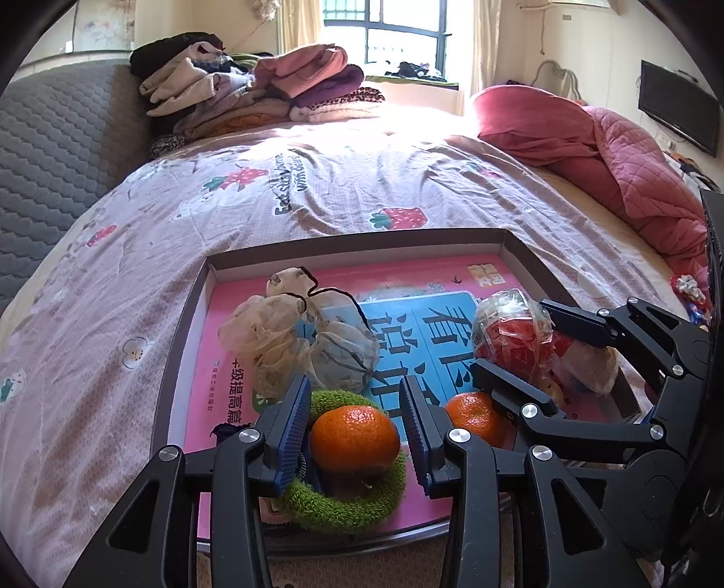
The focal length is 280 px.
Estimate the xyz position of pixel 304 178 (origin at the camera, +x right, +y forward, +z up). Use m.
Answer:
(-0.082, 0.391, 0.203)

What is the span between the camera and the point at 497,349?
0.134m

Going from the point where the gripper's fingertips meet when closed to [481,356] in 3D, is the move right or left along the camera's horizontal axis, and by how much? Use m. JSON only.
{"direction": "right", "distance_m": 0.070}

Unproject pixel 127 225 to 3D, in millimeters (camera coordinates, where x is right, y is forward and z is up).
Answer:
(-370, 321, 136)

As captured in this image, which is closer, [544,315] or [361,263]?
[544,315]

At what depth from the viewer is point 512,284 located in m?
0.234

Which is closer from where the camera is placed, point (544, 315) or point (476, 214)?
point (544, 315)

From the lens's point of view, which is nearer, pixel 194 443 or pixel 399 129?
pixel 194 443

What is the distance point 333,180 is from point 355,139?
25.4 cm

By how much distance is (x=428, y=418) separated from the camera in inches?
3.47

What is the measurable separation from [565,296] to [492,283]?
0.071m

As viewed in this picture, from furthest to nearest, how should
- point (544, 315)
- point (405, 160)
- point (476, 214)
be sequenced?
point (405, 160) → point (476, 214) → point (544, 315)

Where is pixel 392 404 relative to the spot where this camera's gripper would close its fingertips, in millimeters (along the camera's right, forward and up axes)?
(21, 29, -21)

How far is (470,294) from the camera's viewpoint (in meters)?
0.226

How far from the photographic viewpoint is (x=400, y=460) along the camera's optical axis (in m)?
0.118

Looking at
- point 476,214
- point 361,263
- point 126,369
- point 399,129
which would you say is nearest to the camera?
point 126,369

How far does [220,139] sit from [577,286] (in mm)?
832

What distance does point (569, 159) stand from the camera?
1.615 feet

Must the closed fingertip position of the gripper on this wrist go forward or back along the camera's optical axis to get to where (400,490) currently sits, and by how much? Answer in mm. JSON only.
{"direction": "back", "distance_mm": 25}

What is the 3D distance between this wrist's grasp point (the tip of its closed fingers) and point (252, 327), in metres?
0.065

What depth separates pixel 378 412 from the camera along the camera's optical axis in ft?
0.377

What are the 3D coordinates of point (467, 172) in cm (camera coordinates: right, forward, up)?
(19.4, 42.4, 24.4)

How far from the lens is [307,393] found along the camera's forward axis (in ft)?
0.366

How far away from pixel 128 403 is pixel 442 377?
22.6cm

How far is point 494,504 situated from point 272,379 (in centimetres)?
12.3

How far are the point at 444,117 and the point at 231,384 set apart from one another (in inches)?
47.80

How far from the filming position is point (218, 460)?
2.54 inches
